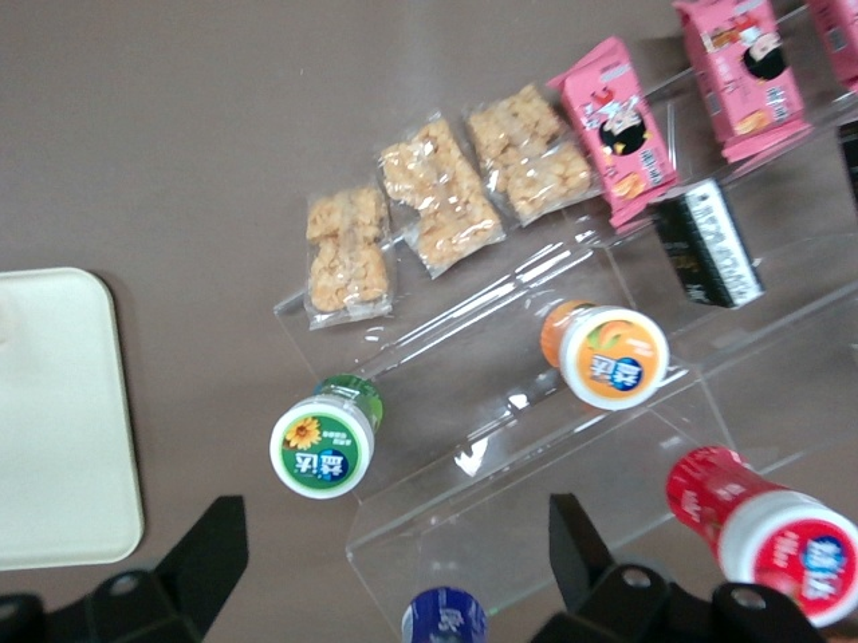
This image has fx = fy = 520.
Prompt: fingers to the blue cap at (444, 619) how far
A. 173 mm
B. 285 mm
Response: A

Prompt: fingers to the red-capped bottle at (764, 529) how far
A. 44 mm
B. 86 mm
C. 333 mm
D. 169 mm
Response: D

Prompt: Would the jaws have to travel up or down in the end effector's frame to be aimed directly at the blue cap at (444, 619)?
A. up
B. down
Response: B

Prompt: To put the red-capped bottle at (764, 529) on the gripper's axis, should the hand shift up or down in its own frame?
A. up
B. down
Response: B

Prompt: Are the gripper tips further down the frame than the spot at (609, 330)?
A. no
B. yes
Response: B

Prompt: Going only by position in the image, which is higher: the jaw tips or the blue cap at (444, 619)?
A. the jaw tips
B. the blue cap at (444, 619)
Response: A

